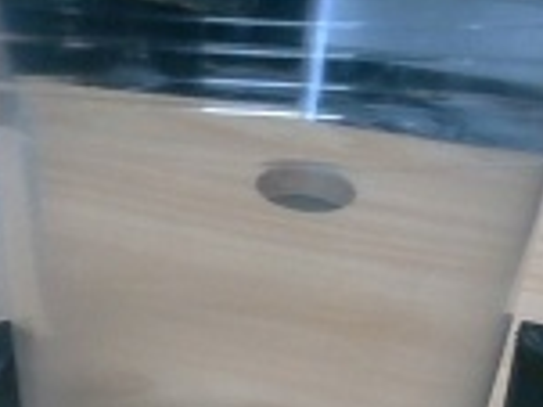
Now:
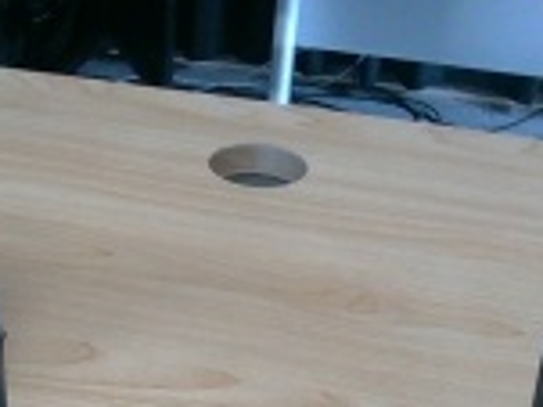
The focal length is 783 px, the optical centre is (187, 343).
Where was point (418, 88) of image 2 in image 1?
[446, 97]
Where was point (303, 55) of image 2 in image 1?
[333, 62]
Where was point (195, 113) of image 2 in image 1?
[240, 132]
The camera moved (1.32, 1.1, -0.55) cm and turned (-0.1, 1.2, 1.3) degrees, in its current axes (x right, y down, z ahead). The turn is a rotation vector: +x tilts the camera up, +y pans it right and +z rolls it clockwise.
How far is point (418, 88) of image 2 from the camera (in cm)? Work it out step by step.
Match in image 1: (446, 97)
Lens distortion: small
Corrected for the turn = (446, 97) rotated by (0.1, -1.2, -1.3) degrees = (422, 92)
Disparity in x = 422 - 418 = 4 px, too small to triangulate
Depth by eye ≈ 205.2 cm
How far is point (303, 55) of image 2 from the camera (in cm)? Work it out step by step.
Match in image 1: (333, 62)
Lens distortion: small
Corrected for the turn = (333, 62) rotated by (0.1, -1.2, -1.3) degrees = (310, 58)
Disparity in x = 310 - 303 = 7 px, too small to triangulate
Depth by eye ≈ 202.7 cm
